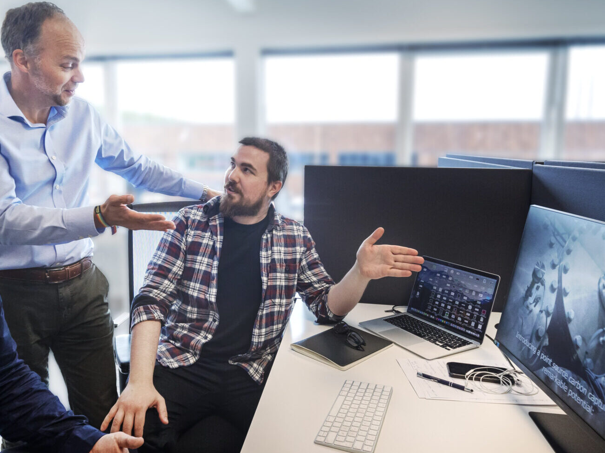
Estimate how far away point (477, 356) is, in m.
1.303
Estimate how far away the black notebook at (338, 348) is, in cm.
148.7
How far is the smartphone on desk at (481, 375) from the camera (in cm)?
134.3
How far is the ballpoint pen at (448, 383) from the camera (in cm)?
129.6
